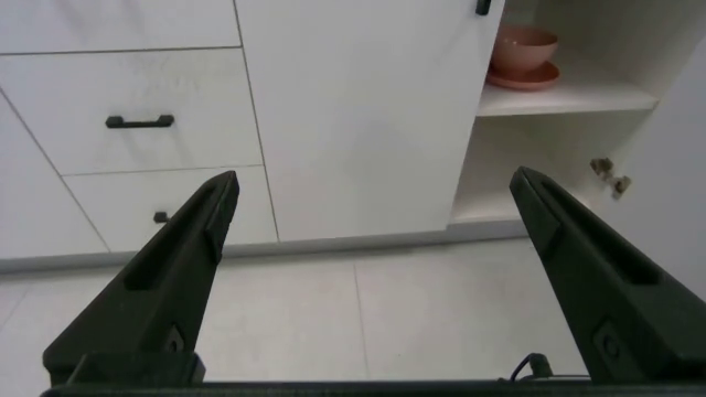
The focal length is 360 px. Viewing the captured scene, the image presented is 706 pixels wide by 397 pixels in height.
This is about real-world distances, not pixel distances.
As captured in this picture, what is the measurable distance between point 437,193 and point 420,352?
324 mm

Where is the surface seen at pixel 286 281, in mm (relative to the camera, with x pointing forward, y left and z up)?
(839, 154, -174)

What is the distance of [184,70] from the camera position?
540mm

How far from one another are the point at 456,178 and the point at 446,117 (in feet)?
0.46

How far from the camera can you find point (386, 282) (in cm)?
84.2

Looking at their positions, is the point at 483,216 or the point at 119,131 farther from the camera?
the point at 483,216

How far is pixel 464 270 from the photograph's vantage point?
0.87m

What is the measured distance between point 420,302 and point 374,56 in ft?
1.73

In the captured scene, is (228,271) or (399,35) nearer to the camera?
(399,35)

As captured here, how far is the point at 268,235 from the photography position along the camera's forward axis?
778mm

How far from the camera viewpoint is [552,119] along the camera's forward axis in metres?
0.96

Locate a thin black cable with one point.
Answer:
[531, 362]

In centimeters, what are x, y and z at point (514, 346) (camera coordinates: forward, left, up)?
(74.6, -33.5, -29.0)

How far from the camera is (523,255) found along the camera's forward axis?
0.90 metres

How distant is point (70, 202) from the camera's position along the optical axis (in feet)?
2.26

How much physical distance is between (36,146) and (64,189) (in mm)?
92

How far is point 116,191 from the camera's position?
0.68 m
